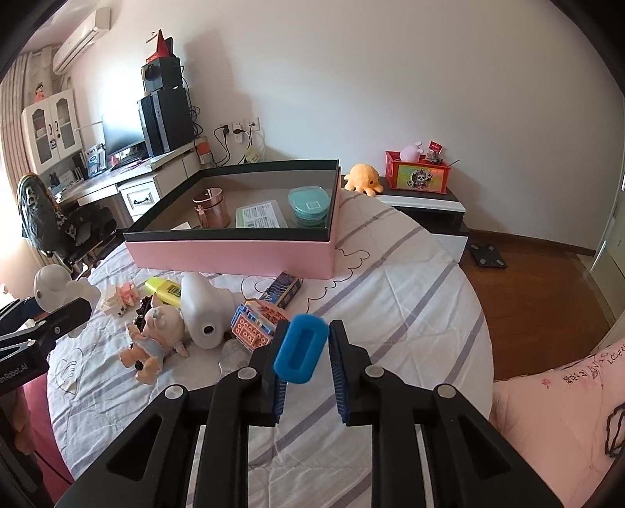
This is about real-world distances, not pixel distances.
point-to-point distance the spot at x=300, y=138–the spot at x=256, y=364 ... 1.409 m.
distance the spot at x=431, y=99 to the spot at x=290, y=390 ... 1.493 m.
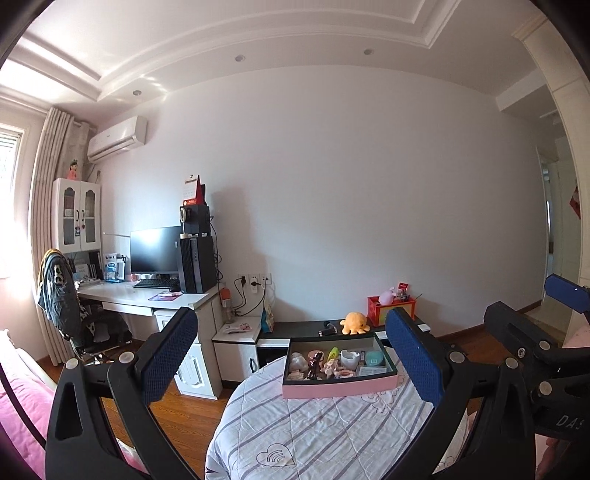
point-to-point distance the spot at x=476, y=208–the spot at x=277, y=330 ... 2.069 m.
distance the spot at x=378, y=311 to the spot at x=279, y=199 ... 1.086 m.
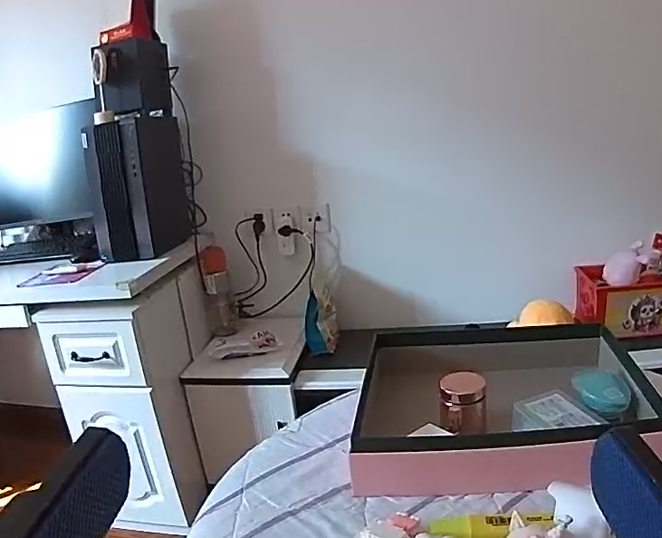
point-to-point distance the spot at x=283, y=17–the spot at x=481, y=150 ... 0.704 m.
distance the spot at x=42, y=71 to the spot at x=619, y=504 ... 2.051 m.
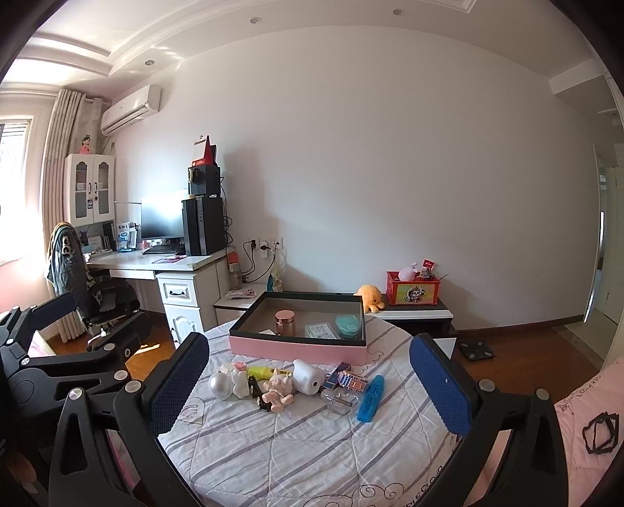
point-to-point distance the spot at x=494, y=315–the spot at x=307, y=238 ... 1.702 m.
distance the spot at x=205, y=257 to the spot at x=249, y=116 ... 1.085 m.
